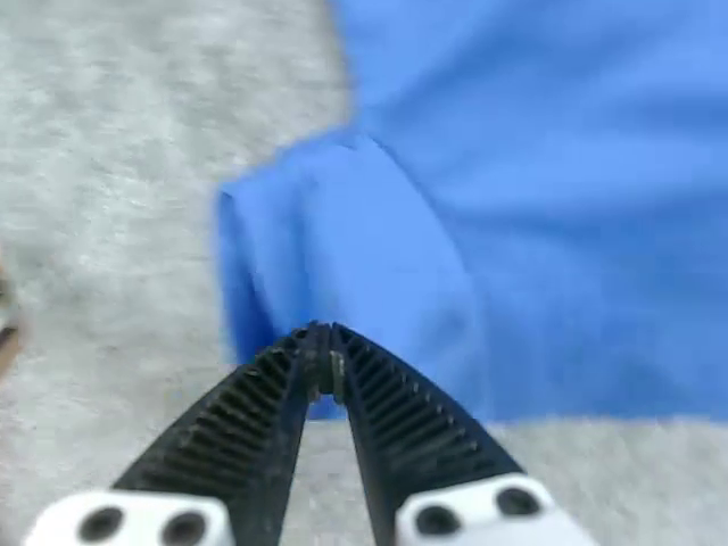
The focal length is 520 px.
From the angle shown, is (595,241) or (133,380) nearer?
(595,241)

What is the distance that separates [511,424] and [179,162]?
0.546 feet

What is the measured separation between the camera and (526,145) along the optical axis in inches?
6.48

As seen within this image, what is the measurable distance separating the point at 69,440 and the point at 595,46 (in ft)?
0.824

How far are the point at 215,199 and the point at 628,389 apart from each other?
0.171m

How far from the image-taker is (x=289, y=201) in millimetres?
171

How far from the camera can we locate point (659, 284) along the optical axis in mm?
184

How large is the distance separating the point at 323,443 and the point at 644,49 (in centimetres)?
18.6

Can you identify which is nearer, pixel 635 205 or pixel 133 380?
pixel 635 205

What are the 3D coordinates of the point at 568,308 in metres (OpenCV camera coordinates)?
(0.077, 0.016, 0.188)

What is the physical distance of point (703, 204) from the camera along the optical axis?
171mm

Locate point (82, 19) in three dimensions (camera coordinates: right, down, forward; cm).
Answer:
(-8.0, -7.2, 15.1)

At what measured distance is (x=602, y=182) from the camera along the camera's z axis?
6.63 inches

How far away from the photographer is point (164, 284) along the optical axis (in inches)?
7.51

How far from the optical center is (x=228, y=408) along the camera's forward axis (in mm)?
98

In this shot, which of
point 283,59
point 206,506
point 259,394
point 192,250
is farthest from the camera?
point 192,250

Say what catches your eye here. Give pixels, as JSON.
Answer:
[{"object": "sleeve", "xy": [341, 263]}]

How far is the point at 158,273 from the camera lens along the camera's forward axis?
189 mm
